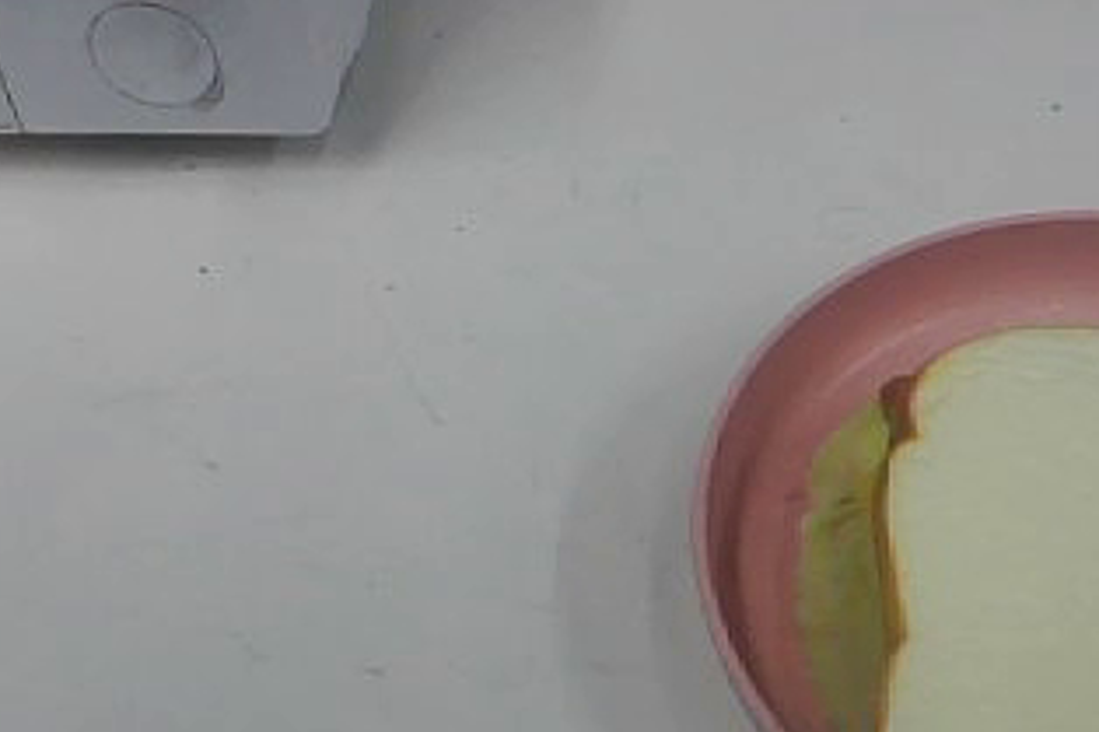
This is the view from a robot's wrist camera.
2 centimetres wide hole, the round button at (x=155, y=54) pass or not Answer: nope
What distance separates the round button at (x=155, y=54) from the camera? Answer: Roughly 50.0 centimetres from the viewpoint.
